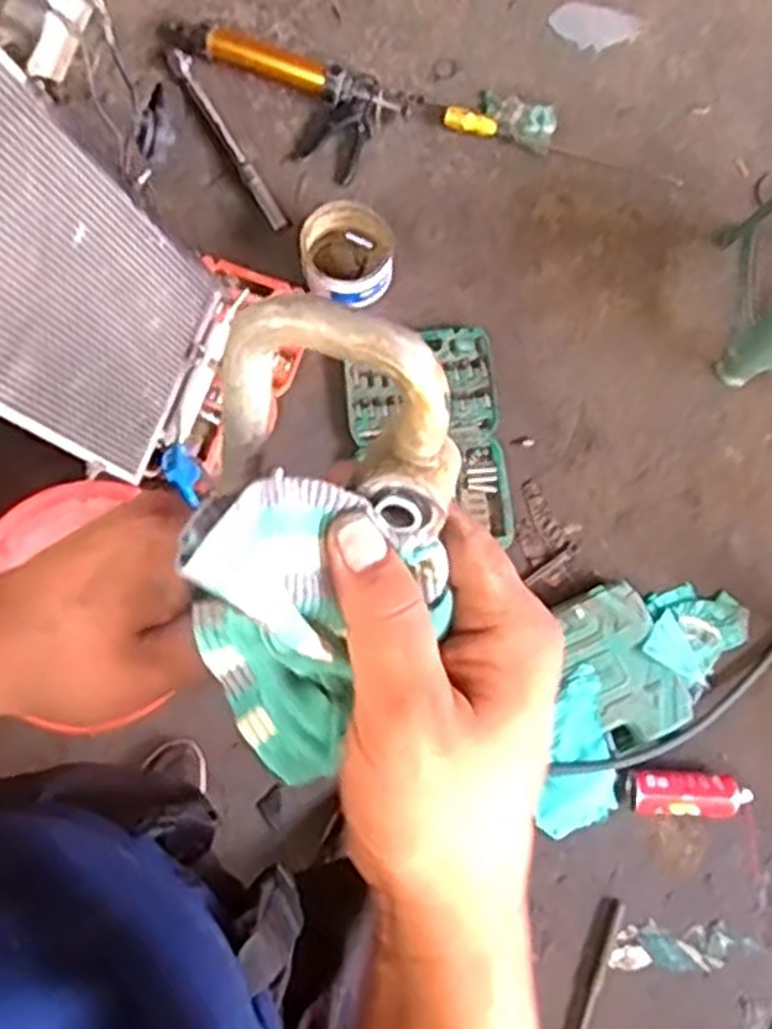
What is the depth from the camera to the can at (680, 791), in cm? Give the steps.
Opposite edges: (621, 791), (754, 797)
Actual span across the view ≈ 20.9 cm
Apparent span = √((754 - 621)² + (797 - 791)²) = 133 px
Focal length ≈ 900 px
Depth = focal length × actual span / apparent span = 900 × 20.9 / 133 = 141.4 cm
